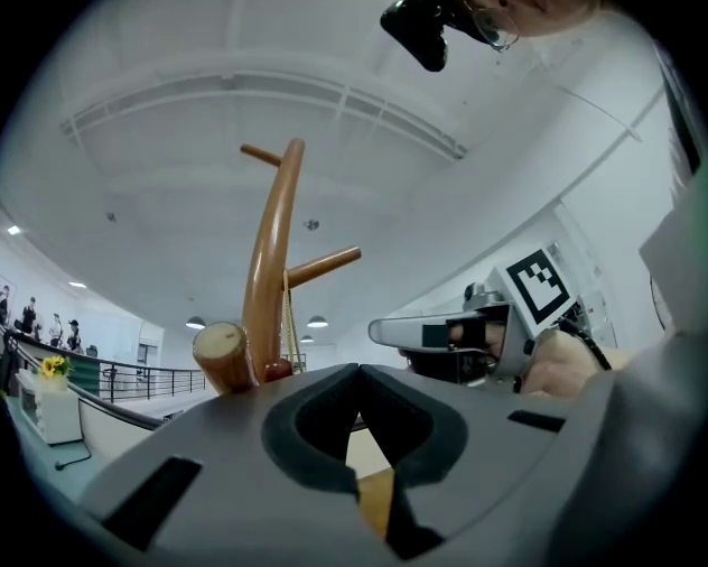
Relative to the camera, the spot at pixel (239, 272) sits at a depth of 3.88 meters.
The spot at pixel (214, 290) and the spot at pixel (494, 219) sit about 6.45 meters from each other.
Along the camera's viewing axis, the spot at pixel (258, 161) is 1.80 meters out.
